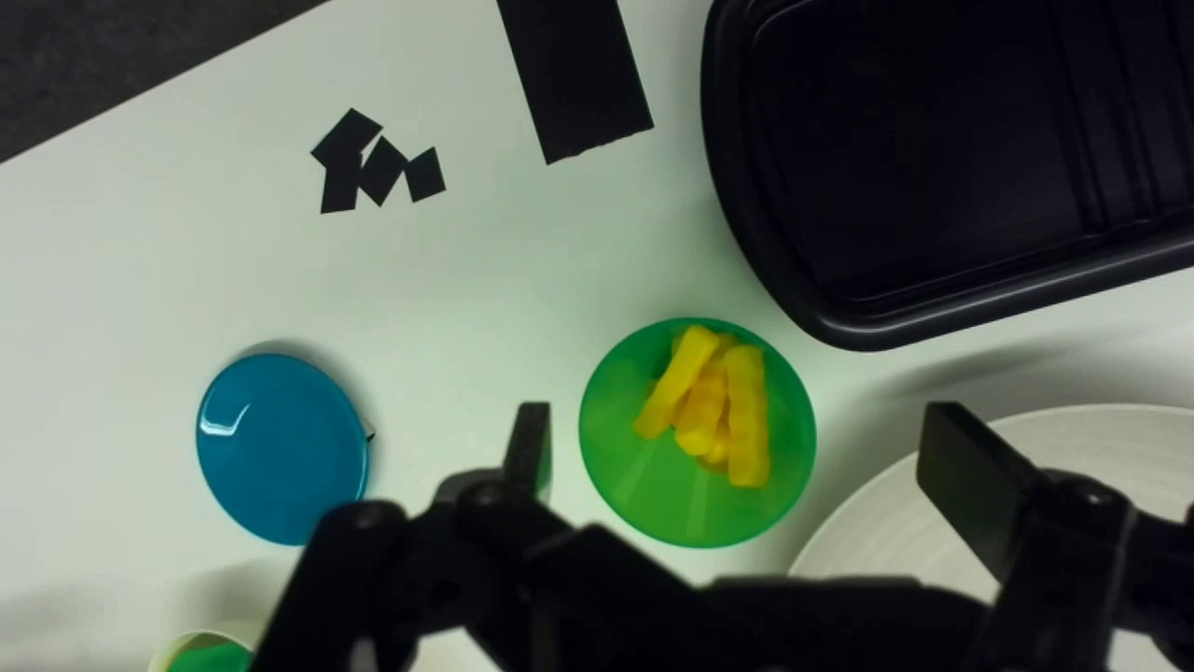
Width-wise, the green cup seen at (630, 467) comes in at 8.2 centimeters.
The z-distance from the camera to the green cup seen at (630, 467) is 25.0 centimeters.
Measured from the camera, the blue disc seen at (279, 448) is 34.4 centimeters away.
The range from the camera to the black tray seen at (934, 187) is 26.8 centimeters.
